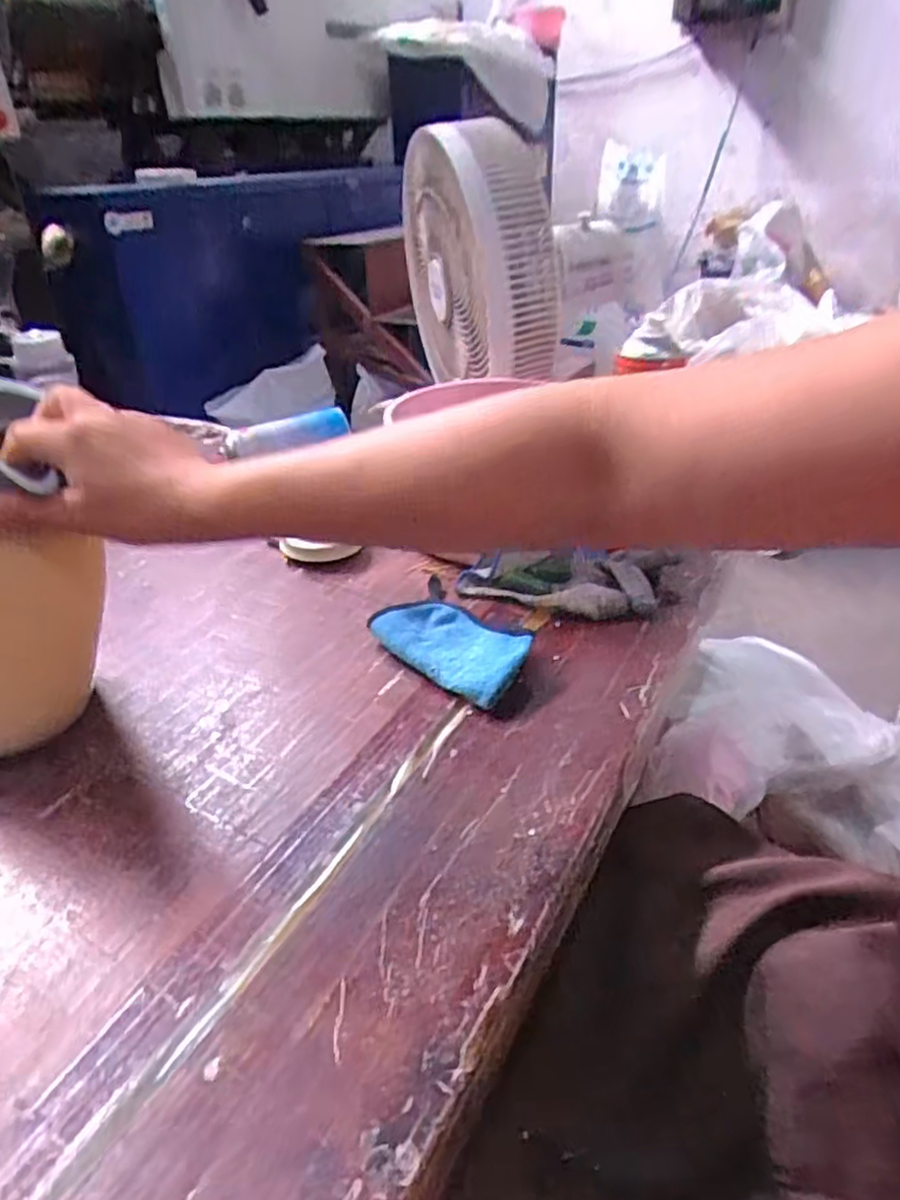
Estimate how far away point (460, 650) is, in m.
0.58
